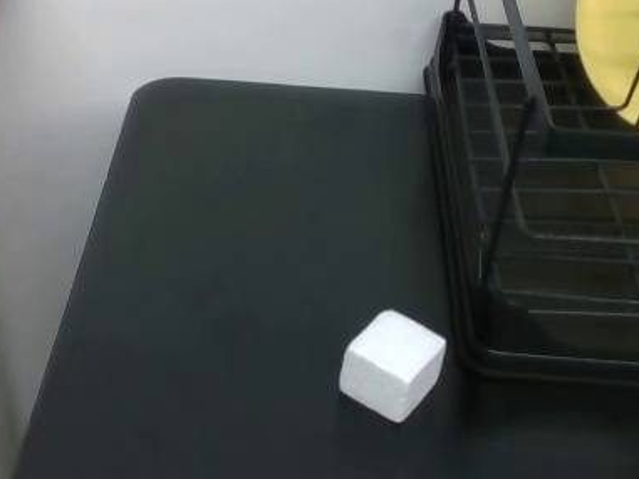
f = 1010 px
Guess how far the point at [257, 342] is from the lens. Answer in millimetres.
487 mm
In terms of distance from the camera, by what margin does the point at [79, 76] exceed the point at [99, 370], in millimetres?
240 mm
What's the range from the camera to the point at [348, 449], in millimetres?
437 mm
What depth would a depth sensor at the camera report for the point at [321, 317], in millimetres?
504 mm
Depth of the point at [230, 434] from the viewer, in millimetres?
440 mm
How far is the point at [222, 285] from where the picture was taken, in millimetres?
519 mm
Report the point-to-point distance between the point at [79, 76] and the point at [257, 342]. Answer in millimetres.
305 mm
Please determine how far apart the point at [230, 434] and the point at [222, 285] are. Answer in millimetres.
101 mm
